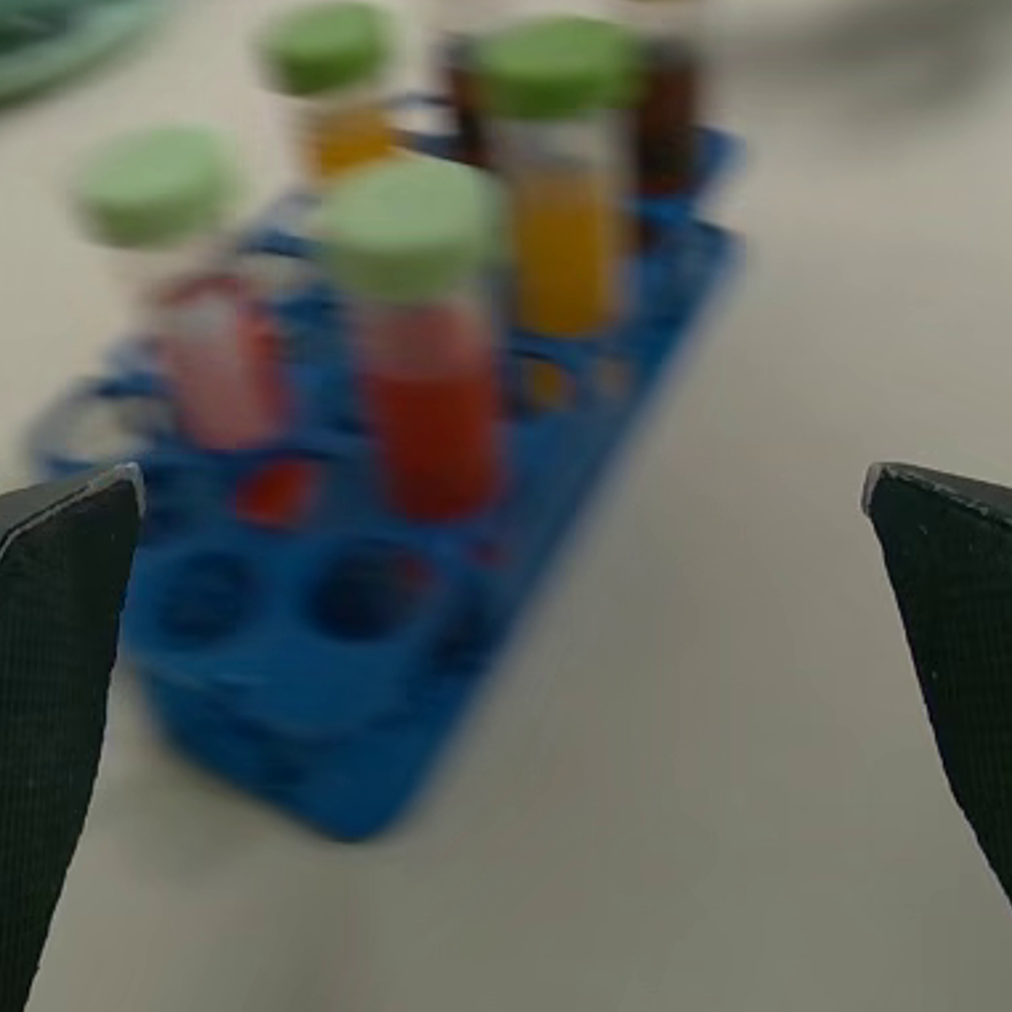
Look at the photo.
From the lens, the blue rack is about 21 centimetres away.
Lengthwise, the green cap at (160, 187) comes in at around 3 centimetres.
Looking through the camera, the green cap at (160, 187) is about 22 centimetres away.
